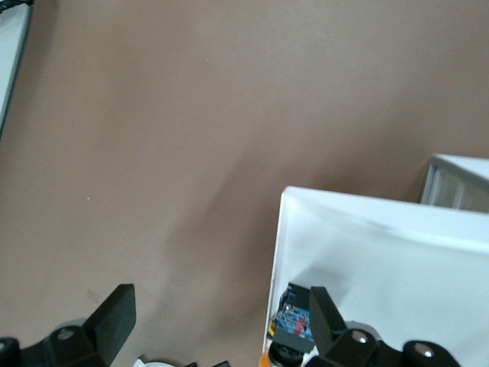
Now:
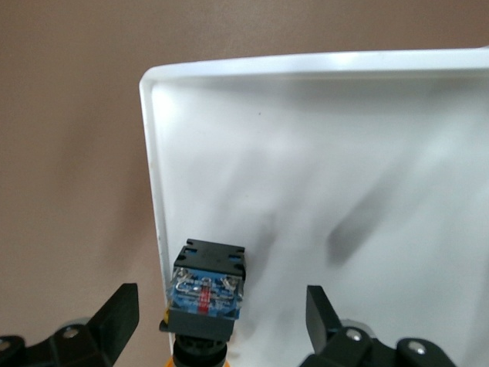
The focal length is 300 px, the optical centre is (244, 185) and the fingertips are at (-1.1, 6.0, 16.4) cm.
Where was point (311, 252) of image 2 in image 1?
[372, 305]
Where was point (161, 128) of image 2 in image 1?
[288, 217]
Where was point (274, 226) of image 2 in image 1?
[347, 285]
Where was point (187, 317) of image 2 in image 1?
[287, 334]
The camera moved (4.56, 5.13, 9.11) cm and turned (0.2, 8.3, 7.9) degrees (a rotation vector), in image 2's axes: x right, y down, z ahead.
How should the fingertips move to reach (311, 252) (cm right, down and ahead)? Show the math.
Match in image 1: (372, 305)
Lens distortion: small
With the camera's turn undone = (372, 305) rotated by (-0.2, -8.3, -7.9) degrees = (338, 285)
Disparity in y = 285 - 252 = 33 px
Pixels from centre = 285 - 185 = 100 px
Depth = (focal length · move down - pixels from centre · move ahead) / disparity = (300 · 5.13 - 100 · 9.11) / 33 = (1539 - 911) / 33 = 628 / 33 = 19.0 cm
Right of the camera = (x - centre x) · depth / focal length = (311 - 244) · 19.0 / 300 = 4.2 cm
Down from the camera = (y - centre y) · depth / focal length = (252 - 185) · 19.0 / 300 = 4.2 cm
From the fingertips = (right, down, depth) - fingertips = (4.2, 4.2, 19.0) - (-1.1, 6.0, 16.4) = (5.3, -1.8, 2.6) cm
Between the fingers? no
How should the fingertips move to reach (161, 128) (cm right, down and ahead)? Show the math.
Match in image 1: (288, 217)
Lens distortion: small
With the camera's turn undone = (288, 217) rotated by (-0.2, -8.3, -7.9) degrees = (248, 214)
Disparity in x = 248 - 161 = 87 px
Pixels from centre = 248 - 244 = 4 px
Depth = (focal length · move right - pixels from centre · move ahead) / disparity = (300 · 4.56 - 4 · 9.11) / 87 = (1368 - 36.44) / 87 = 1331.56 / 87 = 15.3 cm
Right of the camera = (x - centre x) · depth / focal length = (161 - 244) · 15.3 / 300 = -4.2 cm
Down from the camera = (y - centre y) · depth / focal length = (128 - 185) · 15.3 / 300 = -2.9 cm
From the fingertips = (right, down, depth) - fingertips = (-4.2, -2.9, 15.3) - (-1.1, 6.0, 16.4) = (-3.1, -8.9, -1.1) cm
Between the fingers? no
